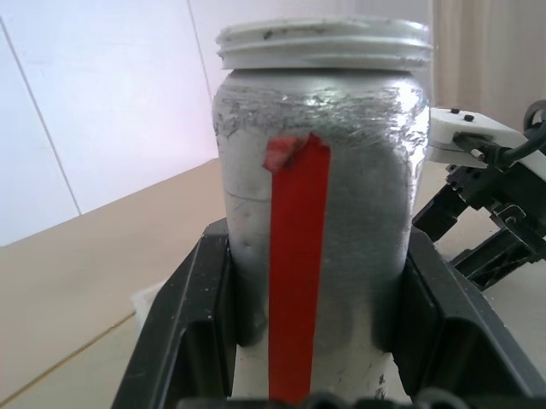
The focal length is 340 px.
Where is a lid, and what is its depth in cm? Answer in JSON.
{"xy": [372, 43], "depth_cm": 5.6}
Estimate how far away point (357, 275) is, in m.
0.064
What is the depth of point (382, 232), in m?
0.062
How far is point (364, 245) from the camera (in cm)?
6.2
